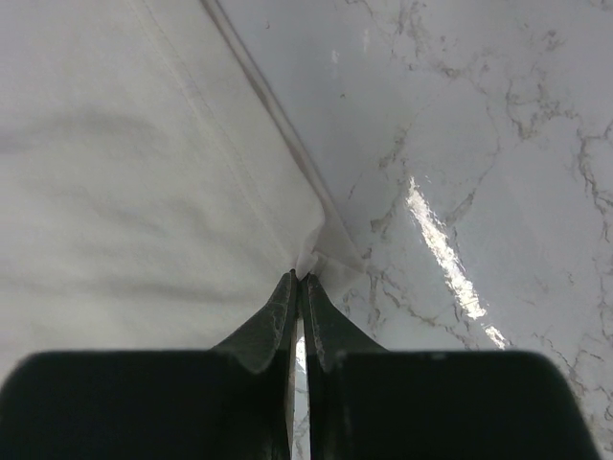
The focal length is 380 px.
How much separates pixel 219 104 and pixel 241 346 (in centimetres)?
10.4

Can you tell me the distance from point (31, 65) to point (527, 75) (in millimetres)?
199

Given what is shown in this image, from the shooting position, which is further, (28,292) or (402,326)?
(28,292)

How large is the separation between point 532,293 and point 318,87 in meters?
0.114

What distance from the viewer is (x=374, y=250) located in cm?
15.0

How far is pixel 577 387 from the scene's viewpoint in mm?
147

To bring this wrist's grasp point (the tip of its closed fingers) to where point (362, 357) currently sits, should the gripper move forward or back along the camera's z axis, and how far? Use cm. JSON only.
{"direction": "back", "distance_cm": 11.5}

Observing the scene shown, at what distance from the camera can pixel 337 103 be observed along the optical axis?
14.3 cm

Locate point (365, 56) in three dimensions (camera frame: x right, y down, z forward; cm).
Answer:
(2.3, -6.5, 13.8)

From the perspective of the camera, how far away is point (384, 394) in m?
0.032

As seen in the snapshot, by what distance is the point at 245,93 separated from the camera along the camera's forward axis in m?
0.147

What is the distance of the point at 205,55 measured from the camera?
0.482ft

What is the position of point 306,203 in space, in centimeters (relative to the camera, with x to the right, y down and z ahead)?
(0.1, -1.1, 15.1)

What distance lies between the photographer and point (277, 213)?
154mm

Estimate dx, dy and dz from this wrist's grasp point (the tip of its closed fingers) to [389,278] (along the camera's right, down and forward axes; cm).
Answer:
(3.6, -0.2, 0.2)

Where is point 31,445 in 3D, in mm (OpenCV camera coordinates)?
(-22, 17, 30)

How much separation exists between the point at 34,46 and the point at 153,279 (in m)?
0.111

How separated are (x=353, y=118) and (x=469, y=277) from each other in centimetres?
7.7

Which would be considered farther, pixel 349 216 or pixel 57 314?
pixel 57 314

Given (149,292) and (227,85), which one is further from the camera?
(149,292)

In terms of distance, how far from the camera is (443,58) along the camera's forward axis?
0.134 meters

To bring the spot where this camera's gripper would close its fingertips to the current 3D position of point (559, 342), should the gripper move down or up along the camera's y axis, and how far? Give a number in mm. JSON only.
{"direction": "down", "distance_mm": 23}

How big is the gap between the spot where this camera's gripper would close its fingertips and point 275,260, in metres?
0.016

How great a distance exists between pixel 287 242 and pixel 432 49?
0.091m

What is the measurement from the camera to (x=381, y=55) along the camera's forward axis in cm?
13.7
